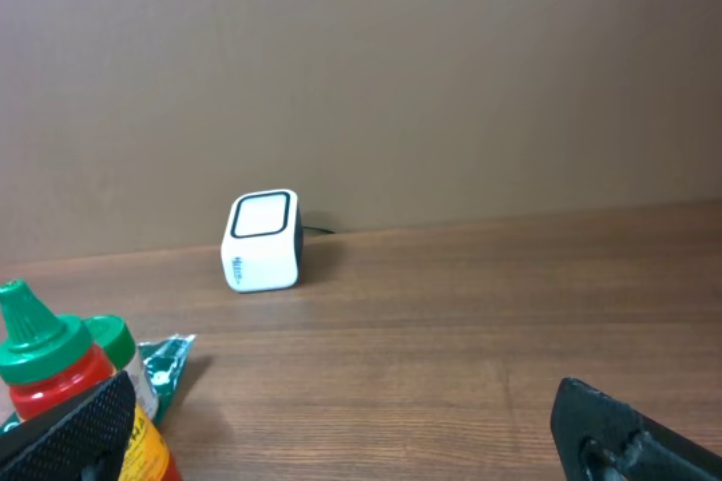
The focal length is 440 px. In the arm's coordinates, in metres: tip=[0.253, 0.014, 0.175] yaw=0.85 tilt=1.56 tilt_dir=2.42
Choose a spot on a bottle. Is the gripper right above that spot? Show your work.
Bottle: at (47, 361)
Where the gripper would land: below the image
Error right in the image ≈ -0.155 m
Error up in the image ≈ 0.095 m
Image right, in the arm's axes = (cos(yaw), sin(yaw)) = (cos(0.85), sin(0.85)) = (0.660, 0.751)
Image up, in the arm's axes = (-sin(yaw), cos(yaw)) = (-0.751, 0.660)
Move = error right × image right + error up × image up = -0.155 × (0.660, 0.751) + 0.095 × (-0.751, 0.660) = (-0.174, -0.054) m
Goal = tip + move = (0.253, 0.014) + (-0.174, -0.054) = (0.079, -0.040) m
Length of the move = √((-0.174)² + (-0.054)²) = 0.182 m
Lined up (within 0.02 m)? 0.182 ≥ 0.02, so no
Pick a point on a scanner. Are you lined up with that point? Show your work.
Scanner: at (262, 241)
Where the gripper would land: below the image
Error right in the image ≈ -0.118 m
Error up in the image ≈ 0.396 m
Image right, in the arm's axes = (cos(yaw), sin(yaw)) = (cos(0.85), sin(0.85)) = (0.660, 0.751)
Image up, in the arm's axes = (-sin(yaw), cos(yaw)) = (-0.751, 0.660)
Move = error right × image right + error up × image up = -0.118 × (0.660, 0.751) + 0.396 × (-0.751, 0.660) = (-0.375, 0.173) m
Goal = tip + move = (0.253, 0.014) + (-0.375, 0.173) = (-0.122, 0.187) m
Length of the move = √((-0.375)² + 0.173²) = 0.413 m
Lined up (within 0.02 m)? 0.413 ≥ 0.02, so no
